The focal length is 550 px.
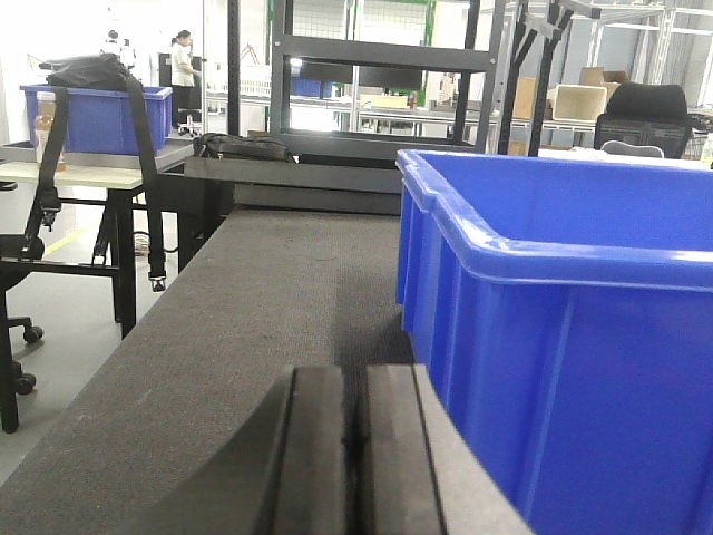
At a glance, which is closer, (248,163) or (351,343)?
(351,343)

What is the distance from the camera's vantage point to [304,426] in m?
0.084

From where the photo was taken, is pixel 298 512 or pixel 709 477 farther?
pixel 709 477

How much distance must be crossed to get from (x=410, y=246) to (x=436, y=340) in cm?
13.5

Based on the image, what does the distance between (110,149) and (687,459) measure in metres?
1.372

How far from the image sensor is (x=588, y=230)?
1.869 feet

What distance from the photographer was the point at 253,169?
0.968 m

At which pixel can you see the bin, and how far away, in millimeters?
(568, 324), 253 millimeters

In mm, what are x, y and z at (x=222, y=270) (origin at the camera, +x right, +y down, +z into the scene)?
(-151, 32, 692)

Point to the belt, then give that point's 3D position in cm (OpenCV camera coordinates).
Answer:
(224, 336), at (-11.1, 8.5, 51.6)

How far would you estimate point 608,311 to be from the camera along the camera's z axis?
0.253 meters

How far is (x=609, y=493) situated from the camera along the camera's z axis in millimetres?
288

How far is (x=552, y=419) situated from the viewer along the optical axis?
0.272m

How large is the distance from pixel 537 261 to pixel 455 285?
71mm

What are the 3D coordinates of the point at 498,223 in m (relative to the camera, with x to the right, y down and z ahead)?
(0.159, -0.022, 0.562)

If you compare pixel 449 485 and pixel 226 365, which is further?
pixel 226 365

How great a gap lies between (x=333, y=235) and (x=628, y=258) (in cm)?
64.1

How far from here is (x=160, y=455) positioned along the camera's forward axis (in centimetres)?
35.3

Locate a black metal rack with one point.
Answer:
[384,50]

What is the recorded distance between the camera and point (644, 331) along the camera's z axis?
0.257 m
